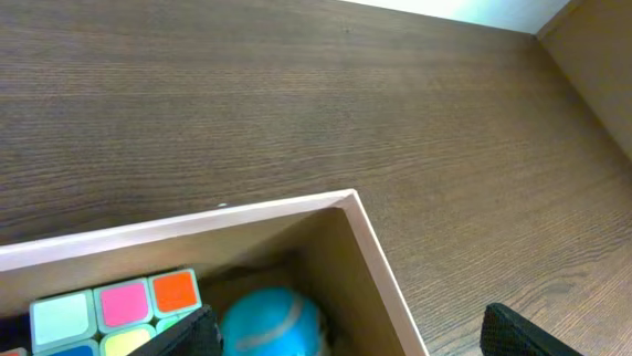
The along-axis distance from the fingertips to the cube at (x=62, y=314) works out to 29mm.
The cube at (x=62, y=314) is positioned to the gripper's left.
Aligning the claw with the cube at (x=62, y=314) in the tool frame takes 109mm left and 26mm down.
